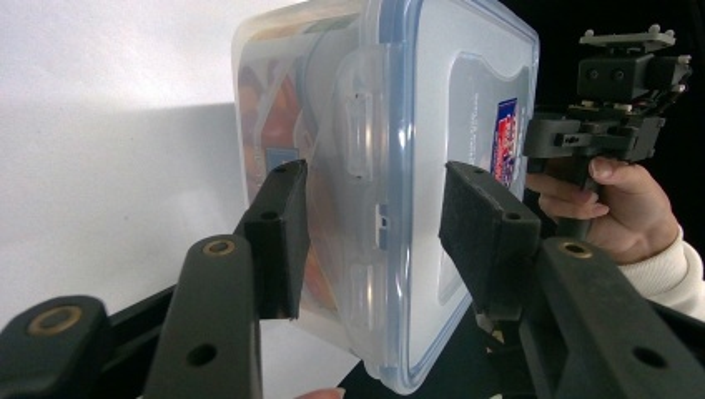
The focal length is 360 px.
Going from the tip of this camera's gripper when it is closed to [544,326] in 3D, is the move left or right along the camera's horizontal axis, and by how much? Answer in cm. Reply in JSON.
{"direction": "right", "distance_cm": 3.5}

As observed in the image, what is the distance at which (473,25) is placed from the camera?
16.4 centimetres

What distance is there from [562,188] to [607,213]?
0.152 ft

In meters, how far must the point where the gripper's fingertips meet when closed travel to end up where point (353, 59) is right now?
0.036

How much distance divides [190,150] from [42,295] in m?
0.065

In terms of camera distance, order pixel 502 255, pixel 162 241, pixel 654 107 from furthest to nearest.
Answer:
pixel 654 107 → pixel 162 241 → pixel 502 255

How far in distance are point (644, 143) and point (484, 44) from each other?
0.497 ft

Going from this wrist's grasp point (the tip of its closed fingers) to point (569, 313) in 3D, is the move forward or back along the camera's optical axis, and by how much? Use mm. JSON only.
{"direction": "back", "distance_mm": 47}

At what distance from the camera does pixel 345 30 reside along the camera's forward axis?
103 mm

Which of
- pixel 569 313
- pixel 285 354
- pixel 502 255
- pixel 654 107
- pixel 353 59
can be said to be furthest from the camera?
pixel 654 107

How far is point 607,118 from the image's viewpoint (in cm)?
26.2

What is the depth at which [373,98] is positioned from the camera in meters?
0.099

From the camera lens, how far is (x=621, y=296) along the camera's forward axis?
0.061m

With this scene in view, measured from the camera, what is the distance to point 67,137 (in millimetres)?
108

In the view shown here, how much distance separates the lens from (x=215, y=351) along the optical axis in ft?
0.175

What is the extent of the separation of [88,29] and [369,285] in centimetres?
12.8

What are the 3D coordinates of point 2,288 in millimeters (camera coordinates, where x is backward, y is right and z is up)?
(-90, -88, -22)

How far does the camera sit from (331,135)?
117 millimetres

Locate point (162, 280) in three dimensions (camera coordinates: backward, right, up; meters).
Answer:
(-0.119, -0.063, -0.027)

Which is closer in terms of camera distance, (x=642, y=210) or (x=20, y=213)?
(x=20, y=213)

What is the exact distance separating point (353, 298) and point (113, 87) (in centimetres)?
11.0

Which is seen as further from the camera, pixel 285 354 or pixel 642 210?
pixel 642 210

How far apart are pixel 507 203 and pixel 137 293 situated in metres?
0.111

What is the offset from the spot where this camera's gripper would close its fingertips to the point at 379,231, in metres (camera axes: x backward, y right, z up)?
(-0.005, 0.004, -0.015)

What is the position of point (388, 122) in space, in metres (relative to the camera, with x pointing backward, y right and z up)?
(-0.100, 0.010, 0.021)

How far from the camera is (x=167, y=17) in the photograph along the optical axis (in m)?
0.145

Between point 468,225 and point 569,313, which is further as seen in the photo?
point 468,225
